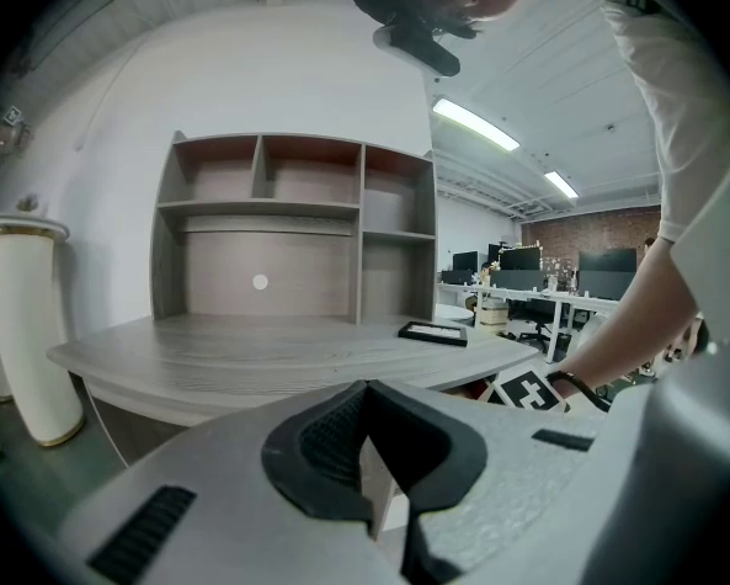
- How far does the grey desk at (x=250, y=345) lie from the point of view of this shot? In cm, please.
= 32.2
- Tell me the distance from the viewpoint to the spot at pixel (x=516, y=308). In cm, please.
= 250.3
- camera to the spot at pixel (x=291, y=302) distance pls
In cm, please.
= 59.7
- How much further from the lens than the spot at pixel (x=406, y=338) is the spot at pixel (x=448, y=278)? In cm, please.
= 301.2
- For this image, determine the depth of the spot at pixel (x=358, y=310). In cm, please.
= 52.5
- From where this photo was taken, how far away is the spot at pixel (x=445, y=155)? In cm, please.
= 232.9
